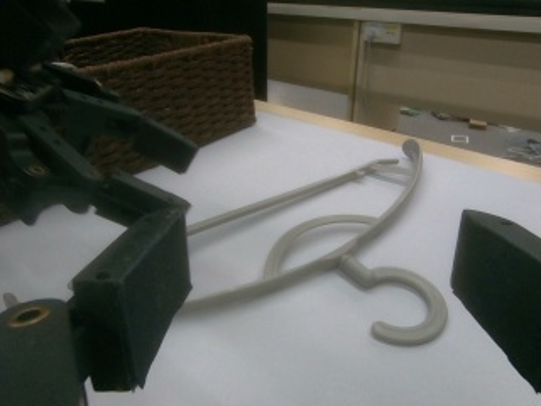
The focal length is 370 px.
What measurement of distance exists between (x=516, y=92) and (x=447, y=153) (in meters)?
1.178

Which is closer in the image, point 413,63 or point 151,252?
point 151,252

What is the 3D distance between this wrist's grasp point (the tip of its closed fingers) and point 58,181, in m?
0.124

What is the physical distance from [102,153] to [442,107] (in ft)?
5.034

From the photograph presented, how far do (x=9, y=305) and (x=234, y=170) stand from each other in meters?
0.248

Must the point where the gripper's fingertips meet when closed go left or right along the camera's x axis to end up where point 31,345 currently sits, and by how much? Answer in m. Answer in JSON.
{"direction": "left", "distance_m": 0.050}

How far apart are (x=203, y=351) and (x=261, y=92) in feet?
3.861

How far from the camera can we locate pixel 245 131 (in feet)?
1.768

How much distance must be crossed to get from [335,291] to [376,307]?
0.099ft

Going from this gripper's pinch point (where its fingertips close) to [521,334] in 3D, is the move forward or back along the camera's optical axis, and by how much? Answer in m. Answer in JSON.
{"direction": "back", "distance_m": 0.037}

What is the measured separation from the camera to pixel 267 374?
0.696ft

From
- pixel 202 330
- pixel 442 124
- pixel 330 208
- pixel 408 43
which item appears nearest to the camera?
pixel 202 330

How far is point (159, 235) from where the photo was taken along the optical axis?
80 mm

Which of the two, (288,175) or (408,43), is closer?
(288,175)

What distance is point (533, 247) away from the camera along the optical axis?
7.5 cm

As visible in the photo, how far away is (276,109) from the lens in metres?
0.633

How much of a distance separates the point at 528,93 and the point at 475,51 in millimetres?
255

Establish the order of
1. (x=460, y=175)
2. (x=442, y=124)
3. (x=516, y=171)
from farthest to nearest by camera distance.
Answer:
(x=442, y=124) > (x=516, y=171) > (x=460, y=175)

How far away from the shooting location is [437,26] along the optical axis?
142.0 cm

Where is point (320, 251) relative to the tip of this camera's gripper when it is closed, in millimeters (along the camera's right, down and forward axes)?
(28, 34, 192)

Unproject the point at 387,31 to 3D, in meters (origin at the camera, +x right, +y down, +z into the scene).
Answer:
(0.502, -0.732, 1.539)

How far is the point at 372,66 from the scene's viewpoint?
1.672 metres

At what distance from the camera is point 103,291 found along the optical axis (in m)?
0.064

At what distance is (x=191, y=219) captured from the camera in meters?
0.354

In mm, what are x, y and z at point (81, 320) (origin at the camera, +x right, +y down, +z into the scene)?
(-33, 21, 66)

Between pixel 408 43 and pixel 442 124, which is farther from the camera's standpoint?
pixel 442 124

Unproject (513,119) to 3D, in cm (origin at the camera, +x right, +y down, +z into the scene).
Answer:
(97.2, -33.5, 142.0)
